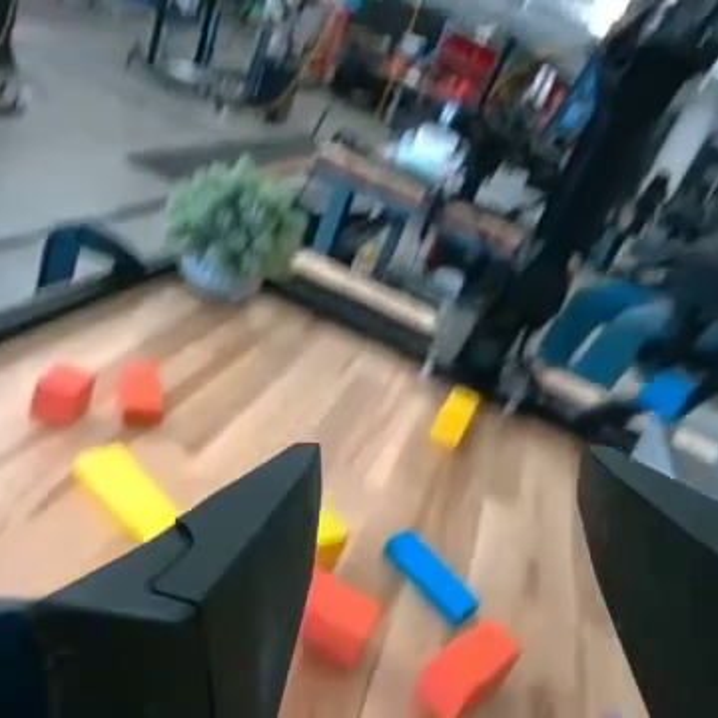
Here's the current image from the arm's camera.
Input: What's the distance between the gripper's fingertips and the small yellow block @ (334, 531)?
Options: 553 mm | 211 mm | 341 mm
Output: 341 mm
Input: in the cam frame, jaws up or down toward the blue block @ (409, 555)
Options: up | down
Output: down
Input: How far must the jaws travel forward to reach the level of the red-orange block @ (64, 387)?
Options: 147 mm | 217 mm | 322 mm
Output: 322 mm
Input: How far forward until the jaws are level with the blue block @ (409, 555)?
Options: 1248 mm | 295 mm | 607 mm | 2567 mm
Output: 295 mm
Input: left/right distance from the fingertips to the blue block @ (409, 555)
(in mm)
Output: 6 mm to the left
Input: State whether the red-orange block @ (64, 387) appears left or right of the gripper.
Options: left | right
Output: left
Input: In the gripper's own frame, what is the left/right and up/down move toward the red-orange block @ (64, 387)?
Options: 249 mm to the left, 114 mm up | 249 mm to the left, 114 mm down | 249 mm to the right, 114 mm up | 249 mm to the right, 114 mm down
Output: 249 mm to the left, 114 mm down
